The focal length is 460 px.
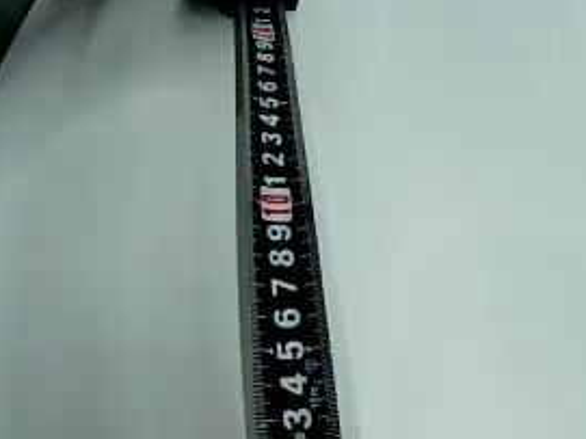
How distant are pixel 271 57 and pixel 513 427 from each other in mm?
168

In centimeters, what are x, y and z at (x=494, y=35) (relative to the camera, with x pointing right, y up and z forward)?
(10.5, 10.1, 21.4)

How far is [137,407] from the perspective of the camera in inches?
5.29

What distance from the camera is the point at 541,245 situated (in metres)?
0.155

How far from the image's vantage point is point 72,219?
172 mm

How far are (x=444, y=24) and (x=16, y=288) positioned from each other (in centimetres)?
23.7

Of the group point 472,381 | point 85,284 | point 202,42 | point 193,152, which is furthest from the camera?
point 202,42

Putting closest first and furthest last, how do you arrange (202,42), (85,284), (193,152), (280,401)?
(280,401) → (85,284) → (193,152) → (202,42)

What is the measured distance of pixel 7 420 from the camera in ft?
0.434

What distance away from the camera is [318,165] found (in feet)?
0.577

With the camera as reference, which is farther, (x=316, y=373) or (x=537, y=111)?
(x=537, y=111)

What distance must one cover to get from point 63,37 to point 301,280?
0.220 meters

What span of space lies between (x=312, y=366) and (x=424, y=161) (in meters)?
0.098

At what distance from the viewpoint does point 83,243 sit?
0.544 feet

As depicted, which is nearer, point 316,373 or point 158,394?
point 316,373

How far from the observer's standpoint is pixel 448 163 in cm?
17.4

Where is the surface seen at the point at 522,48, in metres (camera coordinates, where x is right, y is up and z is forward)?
(0.119, 0.093, 0.209)

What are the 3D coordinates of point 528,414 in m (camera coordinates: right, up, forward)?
(0.077, -0.062, 0.126)

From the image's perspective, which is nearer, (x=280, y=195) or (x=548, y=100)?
(x=280, y=195)

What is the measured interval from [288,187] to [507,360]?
0.303 feet

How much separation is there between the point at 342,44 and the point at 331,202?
0.091 meters

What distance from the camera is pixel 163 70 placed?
21.1 cm

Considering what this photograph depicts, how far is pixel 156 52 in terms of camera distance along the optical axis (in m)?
0.218
